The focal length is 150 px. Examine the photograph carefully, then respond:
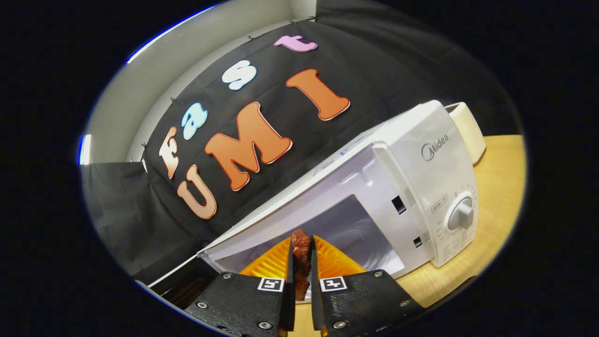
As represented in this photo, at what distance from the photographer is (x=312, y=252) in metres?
0.107

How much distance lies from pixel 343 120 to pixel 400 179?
496 mm

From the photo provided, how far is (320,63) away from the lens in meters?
0.495

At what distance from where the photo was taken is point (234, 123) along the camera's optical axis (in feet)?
1.913

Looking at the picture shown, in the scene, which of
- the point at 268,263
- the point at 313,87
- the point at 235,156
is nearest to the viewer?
the point at 268,263

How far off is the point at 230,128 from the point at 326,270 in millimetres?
679

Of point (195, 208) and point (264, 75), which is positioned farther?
point (195, 208)

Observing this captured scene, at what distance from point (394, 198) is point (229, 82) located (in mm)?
846

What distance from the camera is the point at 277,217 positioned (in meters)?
0.150

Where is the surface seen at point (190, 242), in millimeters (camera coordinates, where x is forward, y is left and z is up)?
(562, 616, -445)

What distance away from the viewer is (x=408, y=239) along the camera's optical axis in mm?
111

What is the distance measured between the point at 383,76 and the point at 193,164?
3.408 feet

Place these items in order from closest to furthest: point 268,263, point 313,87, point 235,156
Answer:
point 268,263 < point 313,87 < point 235,156

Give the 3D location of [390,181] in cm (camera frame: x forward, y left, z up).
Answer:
(10.5, -7.4, -0.9)

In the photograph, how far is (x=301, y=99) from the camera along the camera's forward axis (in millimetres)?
534

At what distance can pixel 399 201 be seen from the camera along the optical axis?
105mm

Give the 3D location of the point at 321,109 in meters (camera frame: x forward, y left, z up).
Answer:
(0.529, -0.081, 0.280)

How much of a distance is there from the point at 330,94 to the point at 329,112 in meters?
0.096

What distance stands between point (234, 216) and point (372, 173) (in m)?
0.687

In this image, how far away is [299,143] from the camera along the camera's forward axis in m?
0.558

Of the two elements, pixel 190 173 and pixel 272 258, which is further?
pixel 190 173

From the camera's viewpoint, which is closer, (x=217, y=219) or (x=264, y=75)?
(x=264, y=75)

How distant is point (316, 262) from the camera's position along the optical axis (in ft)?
0.294
